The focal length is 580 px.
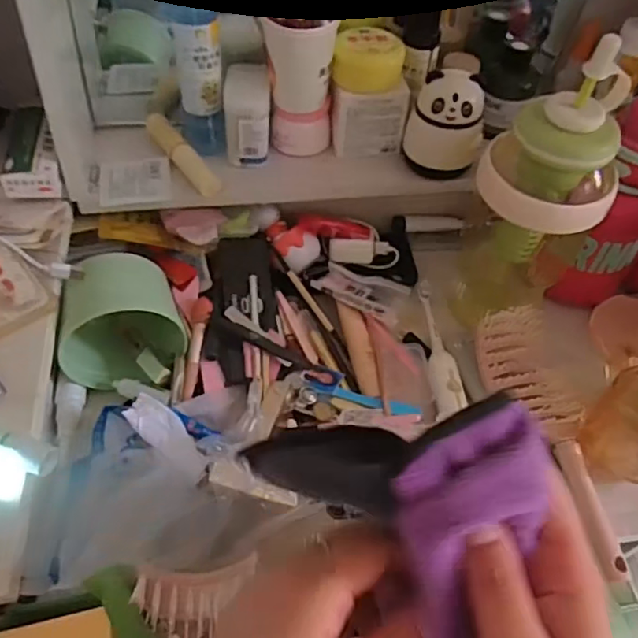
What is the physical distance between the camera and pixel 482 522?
203mm

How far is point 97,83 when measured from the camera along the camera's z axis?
0.669 meters

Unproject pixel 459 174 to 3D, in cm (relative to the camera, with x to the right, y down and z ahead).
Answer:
(14.3, -14.7, 58.9)

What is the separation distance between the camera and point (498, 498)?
0.203m

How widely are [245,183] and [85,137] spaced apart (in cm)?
16.4

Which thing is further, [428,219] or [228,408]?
[428,219]

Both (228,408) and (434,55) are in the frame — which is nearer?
(228,408)

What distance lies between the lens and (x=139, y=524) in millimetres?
416

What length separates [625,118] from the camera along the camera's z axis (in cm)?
51.8

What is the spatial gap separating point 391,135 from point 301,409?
29.7 centimetres

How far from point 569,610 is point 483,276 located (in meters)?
0.421

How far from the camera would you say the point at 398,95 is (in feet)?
1.845

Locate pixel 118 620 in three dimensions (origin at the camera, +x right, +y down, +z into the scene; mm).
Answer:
(-120, 181, 346)

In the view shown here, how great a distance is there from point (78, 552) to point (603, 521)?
406 mm

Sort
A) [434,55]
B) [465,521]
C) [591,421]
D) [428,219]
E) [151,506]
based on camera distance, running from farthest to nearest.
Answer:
[428,219] → [434,55] → [591,421] → [151,506] → [465,521]

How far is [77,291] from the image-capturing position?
0.499 m

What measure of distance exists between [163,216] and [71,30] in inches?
7.14

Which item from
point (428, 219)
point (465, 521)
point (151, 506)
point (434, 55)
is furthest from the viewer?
point (428, 219)

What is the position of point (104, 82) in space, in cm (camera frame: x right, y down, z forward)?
(-25.2, -27.8, 67.8)

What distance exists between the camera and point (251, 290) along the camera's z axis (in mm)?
566

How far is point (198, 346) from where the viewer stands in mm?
534

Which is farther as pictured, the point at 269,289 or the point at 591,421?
the point at 269,289

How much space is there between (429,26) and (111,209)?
1.168 feet
